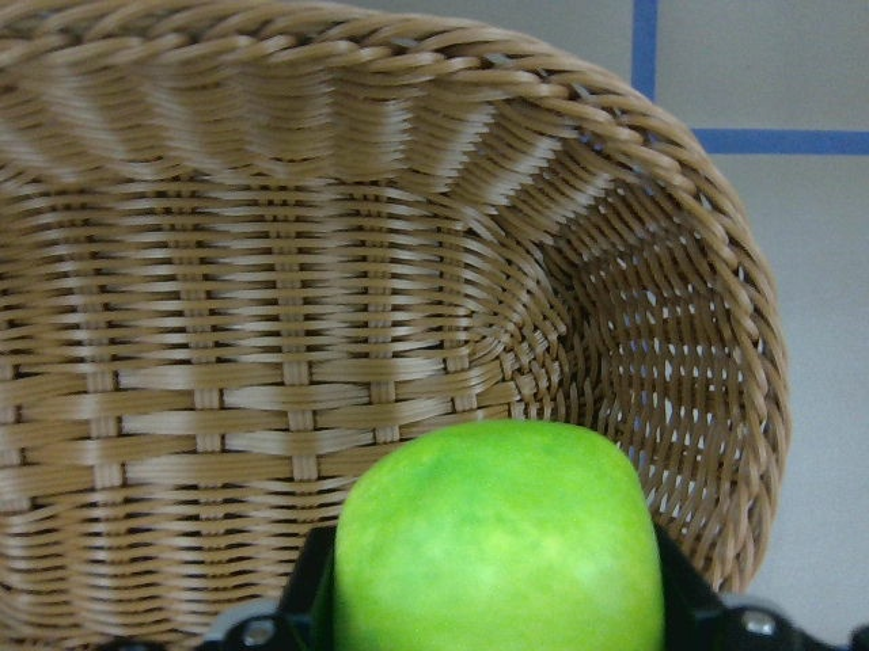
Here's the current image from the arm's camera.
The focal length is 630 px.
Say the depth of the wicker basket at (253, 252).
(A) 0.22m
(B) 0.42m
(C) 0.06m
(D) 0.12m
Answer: A
